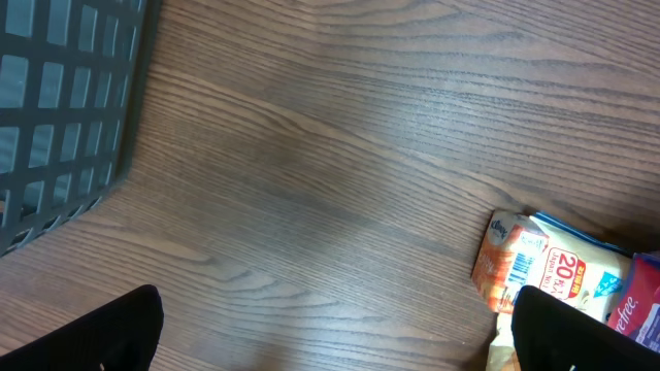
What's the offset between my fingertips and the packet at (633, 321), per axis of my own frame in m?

The packet at (633, 321) is 0.226 m right, 0.126 m down and 0.108 m forward.

